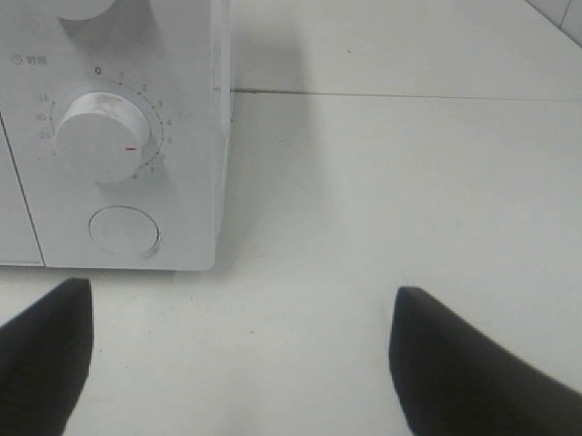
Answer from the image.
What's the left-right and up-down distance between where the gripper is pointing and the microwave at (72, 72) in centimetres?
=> 7.1 to the left; 3.7 up
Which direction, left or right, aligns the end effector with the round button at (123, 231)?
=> left
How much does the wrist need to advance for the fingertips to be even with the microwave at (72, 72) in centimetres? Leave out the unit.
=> 12.0
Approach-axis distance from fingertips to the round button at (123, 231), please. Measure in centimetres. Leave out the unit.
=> 14.5
